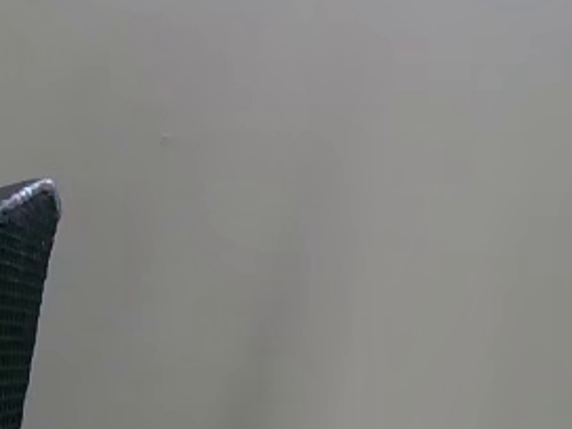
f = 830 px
<question>How far do you reckon the spot at pixel (322, 238) is from the spot at pixel (19, 194)? (Unit: mm) Number only.</question>
<answer>161</answer>
<question>What is the depth value of the spot at pixel (19, 194)? (Unit: mm) Number only.</question>
<answer>86</answer>
<question>How far apart are the spot at pixel (295, 394) and the spot at pixel (331, 202) in real space, point to point? (Unit: mm) Number only.</question>
<answer>59</answer>
<question>Guess how far the spot at pixel (295, 394) is from the lens. (Unit: mm) Number only.</question>
<answer>218</answer>
